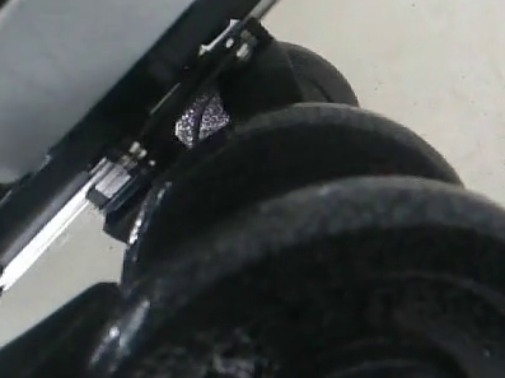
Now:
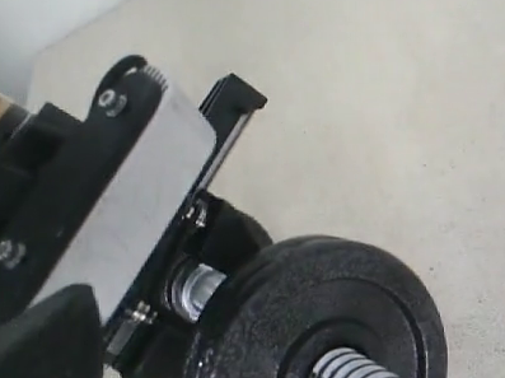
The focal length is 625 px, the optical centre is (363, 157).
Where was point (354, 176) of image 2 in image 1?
[467, 58]
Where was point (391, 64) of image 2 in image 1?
out of view
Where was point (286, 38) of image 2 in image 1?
out of view
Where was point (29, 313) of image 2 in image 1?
on the gripper
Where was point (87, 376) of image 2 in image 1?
on the gripper
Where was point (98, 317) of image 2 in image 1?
on the gripper
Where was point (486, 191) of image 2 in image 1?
out of view
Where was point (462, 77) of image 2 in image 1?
out of view
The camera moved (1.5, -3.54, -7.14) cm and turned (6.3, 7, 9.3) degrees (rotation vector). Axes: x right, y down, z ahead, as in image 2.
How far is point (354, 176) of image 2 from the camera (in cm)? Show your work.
Same point in image 1: (467, 58)
Lens distortion: small
With the camera's turn undone = (467, 58) rotated by (-6.3, -7, -9.3) degrees = (378, 119)
Parallax in y = 119 − 176 = -57 px
Pixels from centre = 119 − 157 = -38 px
Depth = (focal length × move down − pixels from centre × move ahead) ÷ parallax = (625 × (-3.54) − (-38) × (-7.14)) ÷ (-57) = (-2212.5 − 271.32) ÷ (-57) = -2483.82 ÷ (-57) = 43.6 cm
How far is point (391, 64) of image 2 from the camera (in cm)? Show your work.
Same point in image 1: out of view, so can't triangulate
Estimated depth ≈ 49.8 cm
